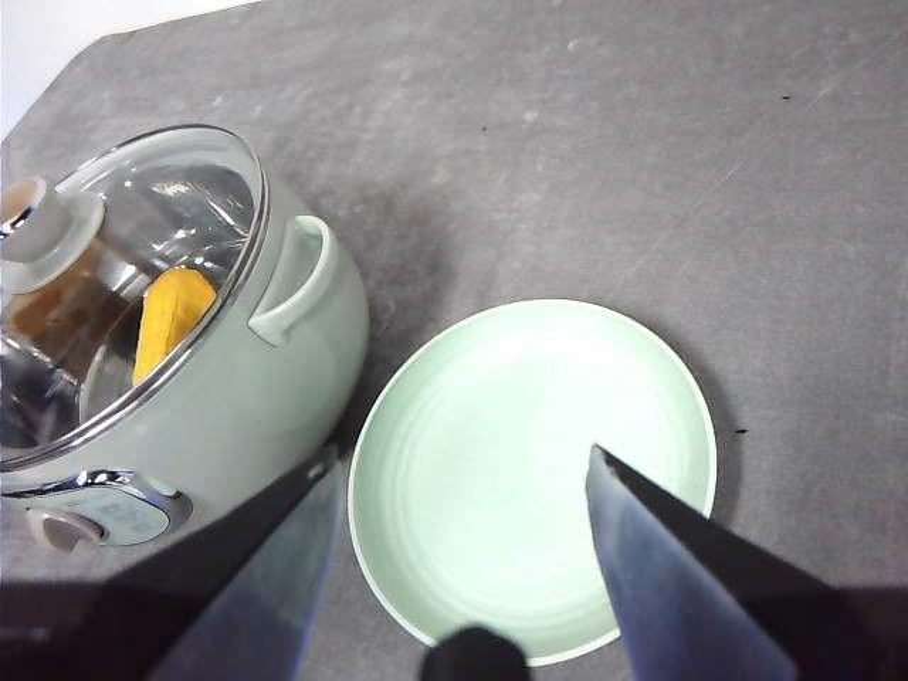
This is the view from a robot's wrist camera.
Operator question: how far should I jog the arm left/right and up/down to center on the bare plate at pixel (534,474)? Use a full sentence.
You point straight at the bare plate at pixel (534,474) after moving 3.8 cm to the right and 12.4 cm down.

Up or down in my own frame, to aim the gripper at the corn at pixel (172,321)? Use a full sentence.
In the gripper's frame, pointing straight at the corn at pixel (172,321) requires the gripper to move down.

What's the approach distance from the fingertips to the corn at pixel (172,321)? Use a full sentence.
The approach-axis offset between the TCP and the corn at pixel (172,321) is 26.8 cm.

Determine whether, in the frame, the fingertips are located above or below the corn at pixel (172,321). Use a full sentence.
In the frame, the fingertips are below the corn at pixel (172,321).

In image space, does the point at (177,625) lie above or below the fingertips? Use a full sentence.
The point at (177,625) appears below the fingertips in the image.

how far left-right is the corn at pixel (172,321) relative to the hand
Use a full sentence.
Compared with the fingertips, the corn at pixel (172,321) sits off to the side by 18.5 cm to the left.

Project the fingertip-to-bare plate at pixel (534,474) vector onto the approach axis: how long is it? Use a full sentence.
The forward distance from the fingertips along the tool axis to the bare plate at pixel (534,474) is 18.4 cm.

